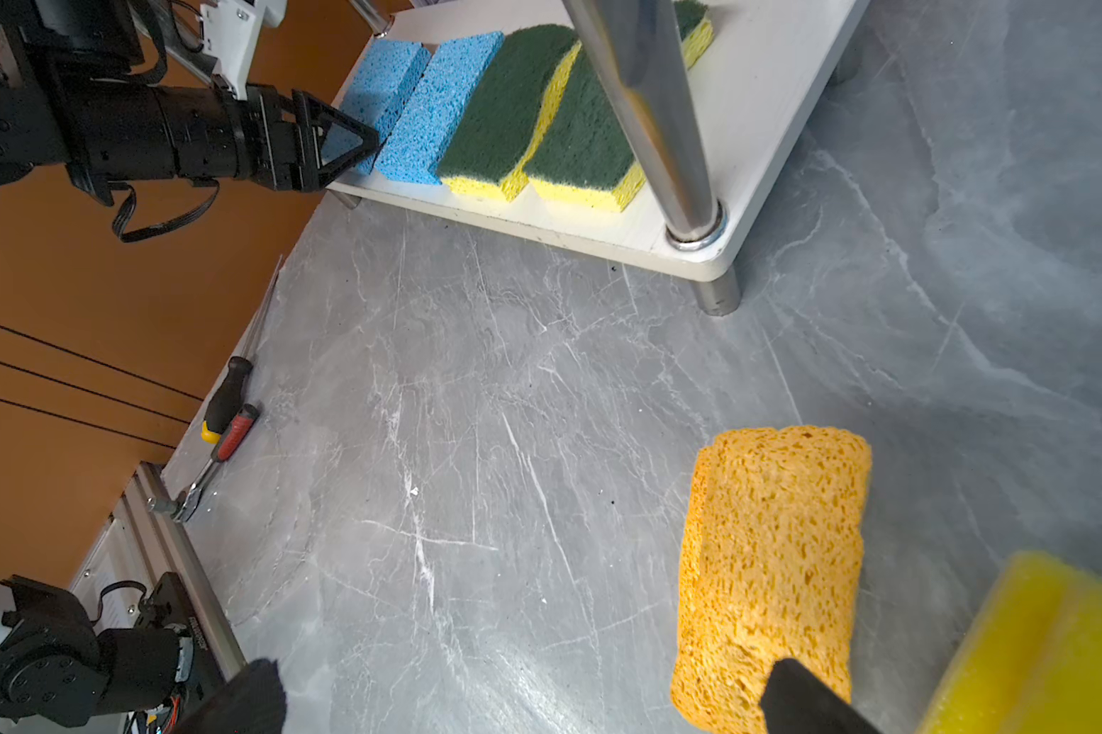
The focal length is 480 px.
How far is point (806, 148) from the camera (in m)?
0.293
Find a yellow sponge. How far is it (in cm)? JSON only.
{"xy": [769, 565], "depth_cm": 17.6}
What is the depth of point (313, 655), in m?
0.367
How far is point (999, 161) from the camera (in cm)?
23.7
